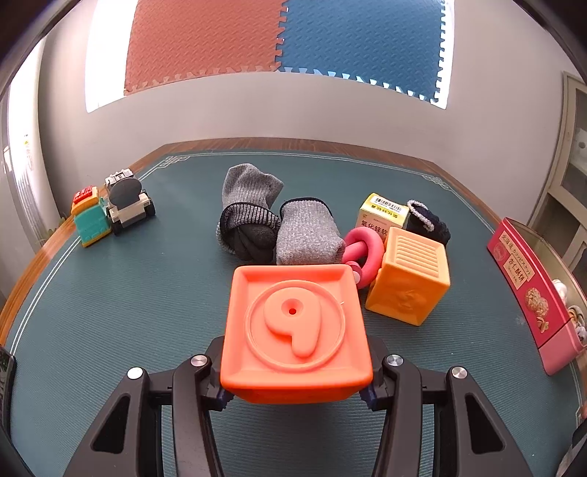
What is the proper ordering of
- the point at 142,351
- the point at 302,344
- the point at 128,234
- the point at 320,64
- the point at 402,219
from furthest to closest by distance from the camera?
the point at 320,64 → the point at 128,234 → the point at 402,219 → the point at 142,351 → the point at 302,344

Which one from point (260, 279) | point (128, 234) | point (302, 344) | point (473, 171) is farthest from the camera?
point (473, 171)

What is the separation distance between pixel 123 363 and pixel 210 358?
0.365ft

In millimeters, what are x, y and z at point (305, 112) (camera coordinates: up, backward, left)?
(456, -603, -27)

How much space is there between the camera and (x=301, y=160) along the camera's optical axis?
463 mm

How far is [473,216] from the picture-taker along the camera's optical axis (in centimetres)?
36.0

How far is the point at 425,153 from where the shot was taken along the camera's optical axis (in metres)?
0.671

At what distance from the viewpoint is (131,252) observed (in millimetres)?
209

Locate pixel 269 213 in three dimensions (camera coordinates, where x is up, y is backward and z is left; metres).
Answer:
(0.038, -0.193, 0.024)

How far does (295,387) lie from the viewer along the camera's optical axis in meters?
0.066

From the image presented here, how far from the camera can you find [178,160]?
45.1cm

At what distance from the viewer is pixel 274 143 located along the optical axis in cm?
58.3

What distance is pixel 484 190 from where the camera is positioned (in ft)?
2.427

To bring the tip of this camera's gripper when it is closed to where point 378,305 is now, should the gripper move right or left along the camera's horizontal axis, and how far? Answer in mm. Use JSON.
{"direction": "right", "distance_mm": 66}

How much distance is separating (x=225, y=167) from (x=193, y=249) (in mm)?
255

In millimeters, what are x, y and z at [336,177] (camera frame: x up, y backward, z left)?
(150, -398, -73)

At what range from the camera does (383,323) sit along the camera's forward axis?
0.170m

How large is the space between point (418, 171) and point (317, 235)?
1.713 ft

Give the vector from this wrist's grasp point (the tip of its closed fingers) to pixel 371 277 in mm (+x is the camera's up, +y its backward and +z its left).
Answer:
(19, -44, -61)

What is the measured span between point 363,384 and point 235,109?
2.490 ft

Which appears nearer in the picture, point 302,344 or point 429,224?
point 302,344

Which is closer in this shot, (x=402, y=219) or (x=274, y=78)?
(x=402, y=219)

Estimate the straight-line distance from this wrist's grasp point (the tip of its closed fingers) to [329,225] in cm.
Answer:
8.7

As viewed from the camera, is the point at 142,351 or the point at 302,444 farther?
the point at 142,351

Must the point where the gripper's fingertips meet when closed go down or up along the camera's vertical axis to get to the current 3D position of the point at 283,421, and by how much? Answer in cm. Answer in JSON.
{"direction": "down", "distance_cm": 6.4}

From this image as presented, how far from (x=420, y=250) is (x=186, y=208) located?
0.286 meters

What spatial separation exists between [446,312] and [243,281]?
192mm
